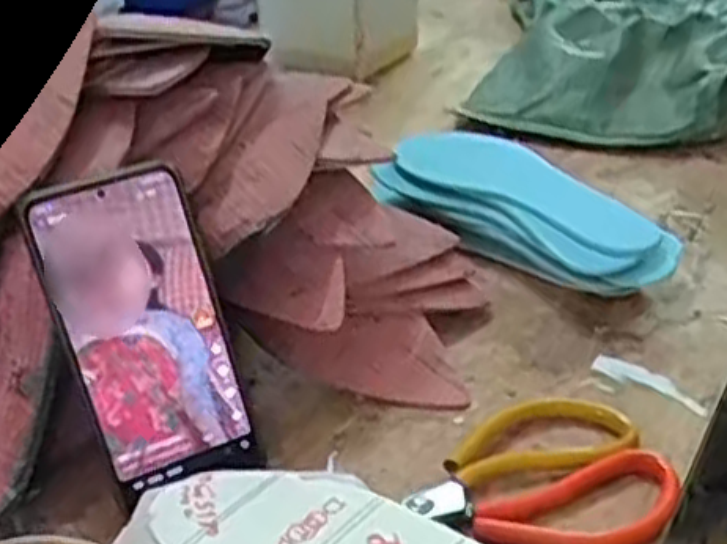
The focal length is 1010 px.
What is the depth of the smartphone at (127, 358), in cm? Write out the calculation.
Opposite edges: (94, 177), (188, 476)
True size parallel to the image plane: about 15.1 cm
Apparent size = sqrt((188 - 94)^2 + (476 - 177)^2) = 313 px
Depth = focal length * true size / apparent size = 1010 * 15.1 / 313 = 48.7 cm
